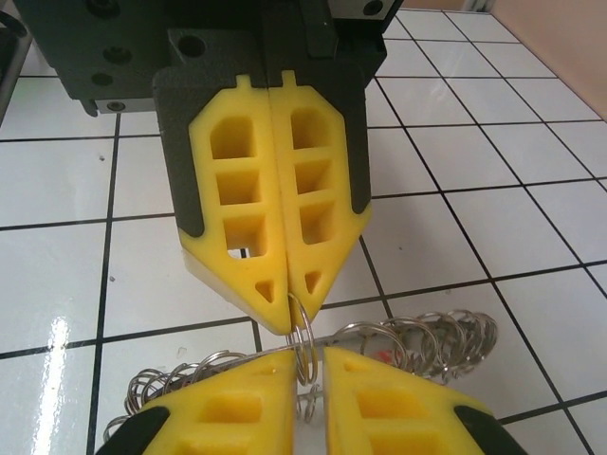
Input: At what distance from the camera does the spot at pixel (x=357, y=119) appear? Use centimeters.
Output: Approx. 10.1 centimeters
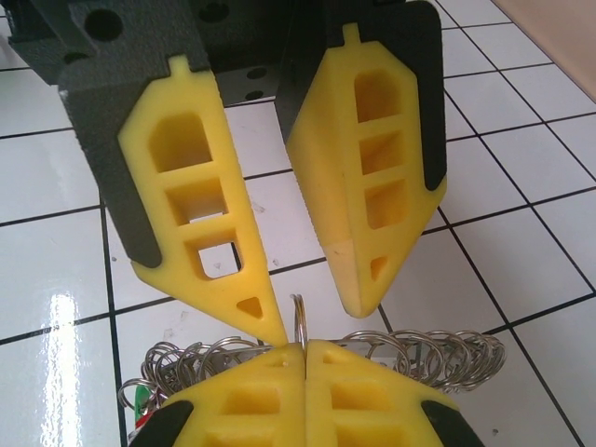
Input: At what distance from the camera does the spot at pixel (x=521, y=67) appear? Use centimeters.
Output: Approx. 50.1 centimeters
